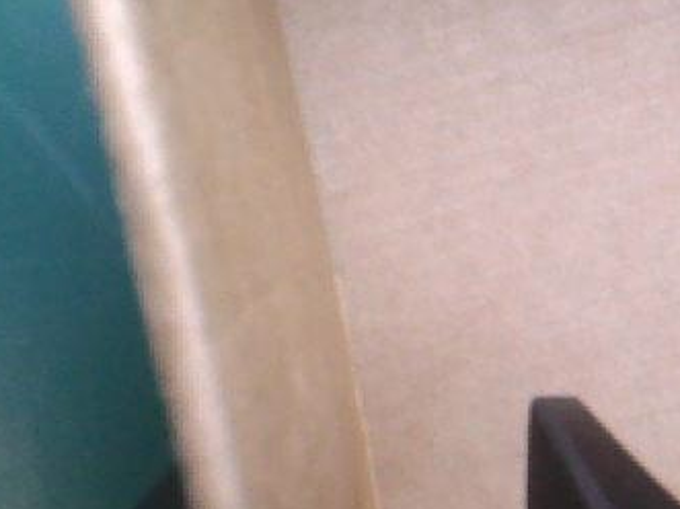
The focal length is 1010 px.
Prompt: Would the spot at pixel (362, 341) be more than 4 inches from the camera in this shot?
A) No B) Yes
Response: B)

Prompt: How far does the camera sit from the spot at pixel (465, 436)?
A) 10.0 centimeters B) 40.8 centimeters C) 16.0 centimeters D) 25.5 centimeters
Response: C)

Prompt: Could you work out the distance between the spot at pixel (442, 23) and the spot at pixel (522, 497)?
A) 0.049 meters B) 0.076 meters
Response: B)

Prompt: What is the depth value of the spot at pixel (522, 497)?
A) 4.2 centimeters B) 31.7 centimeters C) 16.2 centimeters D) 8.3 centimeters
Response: C)

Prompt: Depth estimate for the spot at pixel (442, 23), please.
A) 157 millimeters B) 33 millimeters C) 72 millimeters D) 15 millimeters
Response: A)

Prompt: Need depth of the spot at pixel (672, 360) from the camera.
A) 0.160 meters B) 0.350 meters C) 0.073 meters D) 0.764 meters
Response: A)

